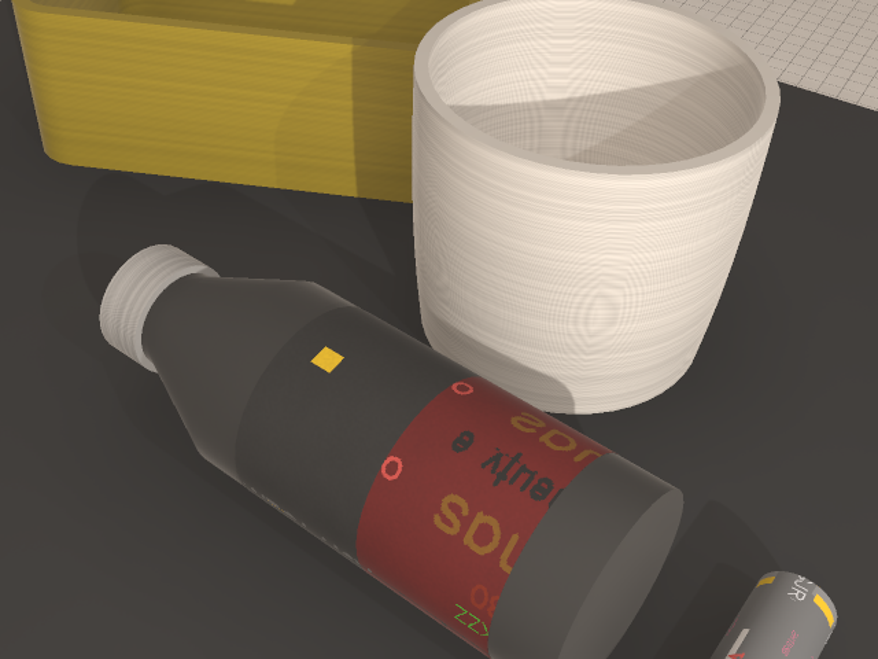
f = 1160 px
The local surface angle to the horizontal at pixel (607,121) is 87 degrees.
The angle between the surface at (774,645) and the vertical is 83 degrees.
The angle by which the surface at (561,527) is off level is 23 degrees.
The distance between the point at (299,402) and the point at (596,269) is 7.7 cm.
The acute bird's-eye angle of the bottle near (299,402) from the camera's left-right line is 38 degrees.
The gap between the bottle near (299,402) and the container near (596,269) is 2.3 cm.
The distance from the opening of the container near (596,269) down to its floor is 7.6 cm.
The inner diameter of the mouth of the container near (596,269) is 8.3 cm.
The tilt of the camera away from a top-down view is 48 degrees.
